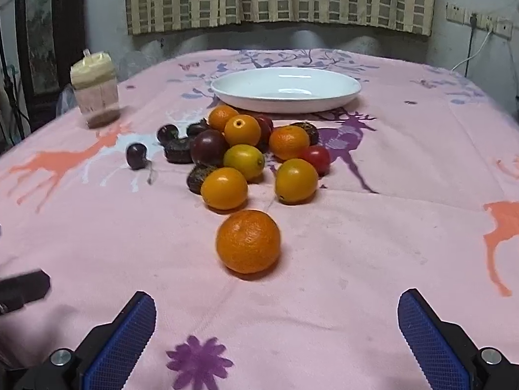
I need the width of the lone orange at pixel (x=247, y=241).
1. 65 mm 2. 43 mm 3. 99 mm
2
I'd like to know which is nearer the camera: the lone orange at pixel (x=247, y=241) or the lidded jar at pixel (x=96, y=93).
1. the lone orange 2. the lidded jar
1
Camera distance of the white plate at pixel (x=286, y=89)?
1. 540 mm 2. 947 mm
1
